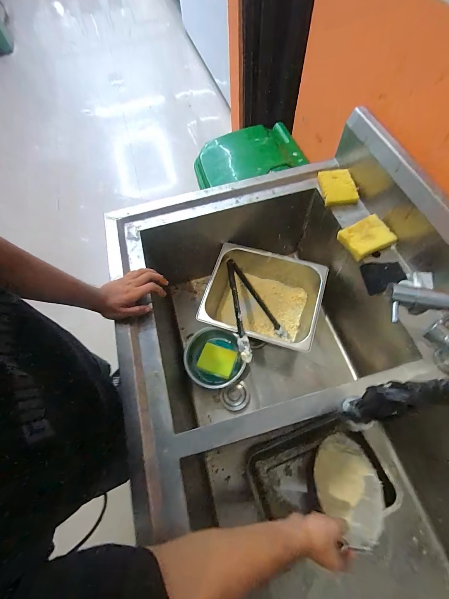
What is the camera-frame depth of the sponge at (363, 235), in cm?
64.3
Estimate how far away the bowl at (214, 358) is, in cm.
83.0
